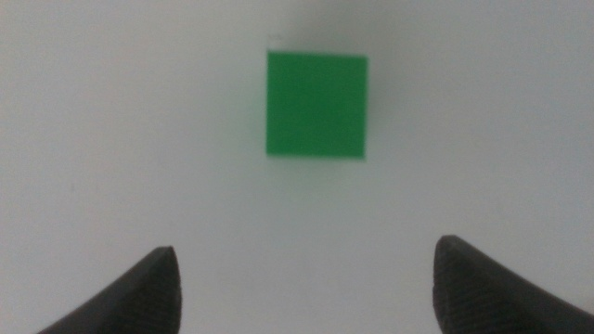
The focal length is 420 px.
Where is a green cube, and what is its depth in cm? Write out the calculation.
Pixel: (316, 104)
Opposite edges: (315, 157), (318, 53)
Apparent span = √((318 − 315)² + (157 − 53)²) = 104 px
True span ≈ 4.9 cm
Depth = focal length × true span / apparent span = 420 × 4.9 / 104 = 19.8 cm
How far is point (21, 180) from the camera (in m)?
0.238
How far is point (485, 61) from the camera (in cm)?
26.4
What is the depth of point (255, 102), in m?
0.250
